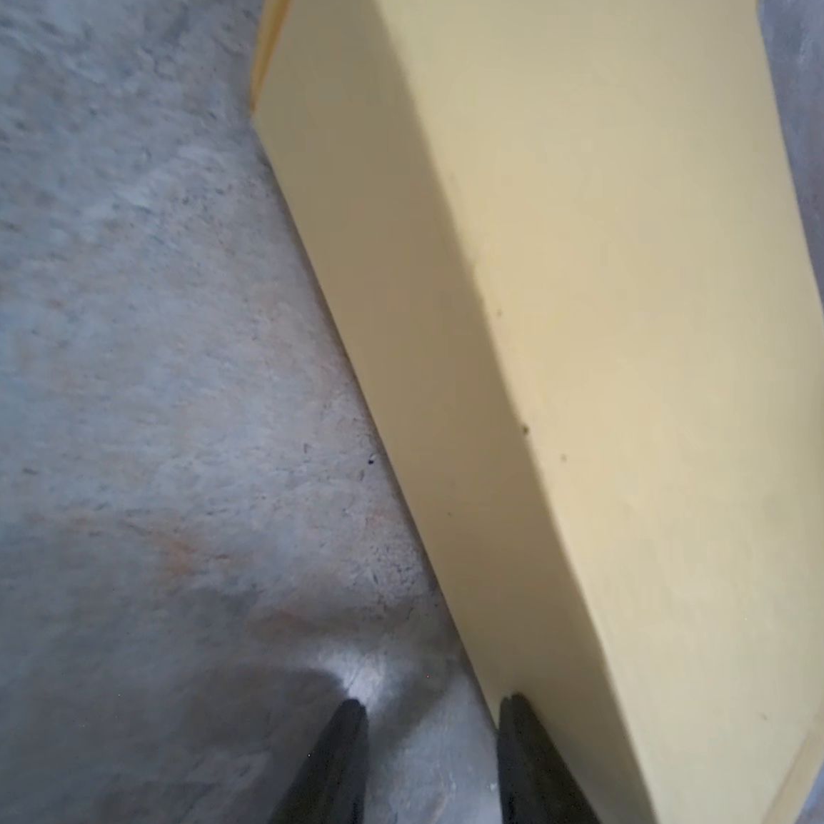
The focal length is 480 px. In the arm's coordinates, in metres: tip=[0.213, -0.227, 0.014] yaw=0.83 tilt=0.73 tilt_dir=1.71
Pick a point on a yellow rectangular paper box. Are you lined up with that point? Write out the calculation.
Yellow rectangular paper box: at (586, 364)
Spot straight below the gripper: (402, 703)
Error right in the picture ≈ 0.010 m
Error up in the picture ≈ 0.062 m
Picture right, in the arm's axes = (cos(yaw), sin(yaw)) = (cos(0.83), sin(0.83)) = (0.675, 0.738)
Picture up, in the arm's axes = (-sin(yaw), cos(yaw)) = (-0.738, 0.675)
Move = error right * picture right + error up * picture up = 0.010 * (0.675, 0.738) + 0.062 * (-0.738, 0.675) = (-0.039, 0.049) m
Target = tip + move = (0.213, -0.227) + (-0.039, 0.049) = (0.174, -0.178) m
Distance to move = sqrt((-0.039)^2 + 0.049^2) = 0.063 m
Lined up (within 0.02 m)? 0.063 >= 0.02, so no
